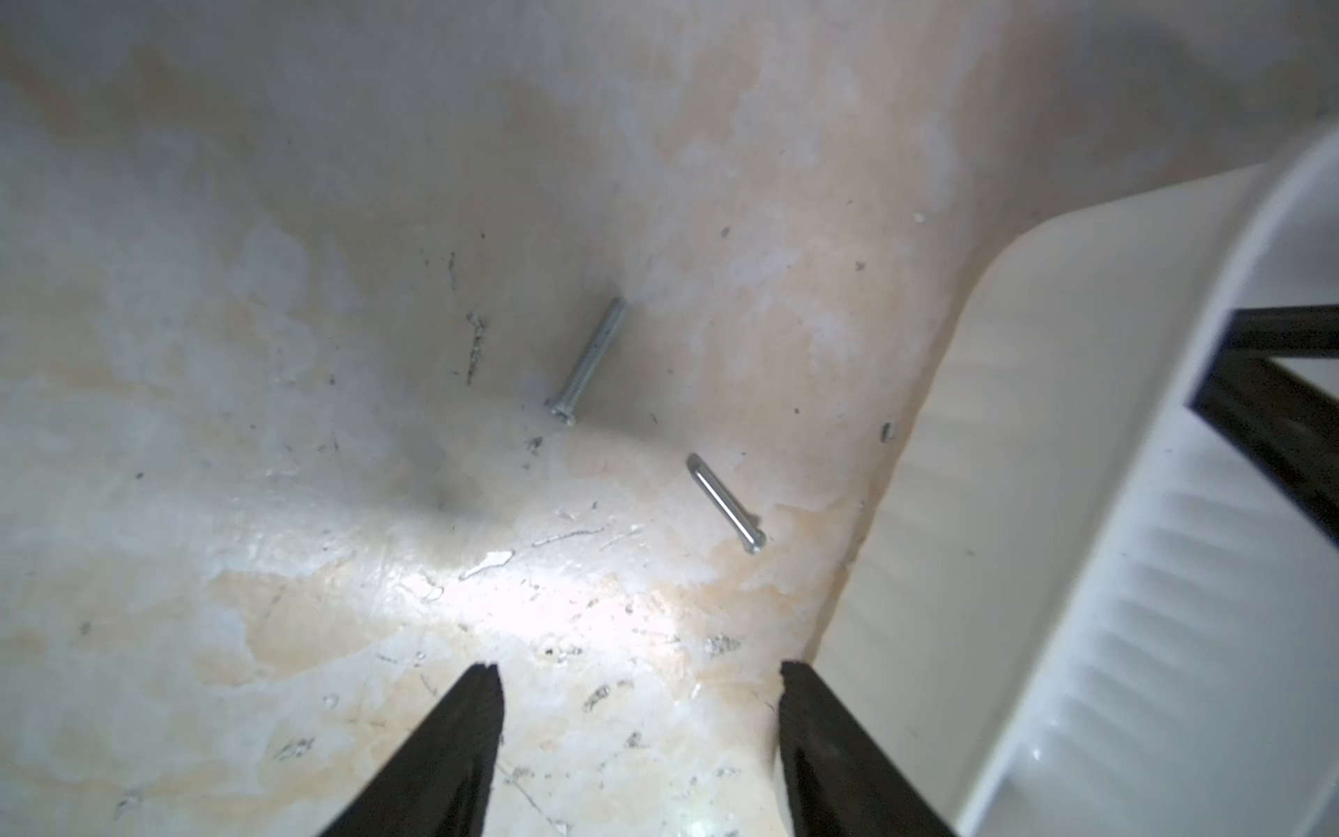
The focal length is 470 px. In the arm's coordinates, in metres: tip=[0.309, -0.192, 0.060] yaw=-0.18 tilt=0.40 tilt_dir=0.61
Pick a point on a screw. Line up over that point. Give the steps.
Screw: at (565, 405)
Where the gripper would land: (609, 572)
Error right in the image ≈ -0.011 m
Error up in the image ≈ 0.048 m
Image right, in the arm's axes = (cos(yaw), sin(yaw)) = (cos(-0.18), sin(-0.18)) = (0.984, -0.179)
Image up, in the arm's axes = (-sin(yaw), cos(yaw)) = (0.179, 0.984)
Move = error right * image right + error up * image up = -0.011 * (0.984, -0.179) + 0.048 * (0.179, 0.984) = (-0.002, 0.049) m
Goal = tip + move = (0.309, -0.192) + (-0.002, 0.049) = (0.307, -0.143) m
Length of the move = sqrt((-0.002)^2 + 0.049^2) = 0.049 m
Lined up already (within 0.02 m)? 0.049 >= 0.02, so no
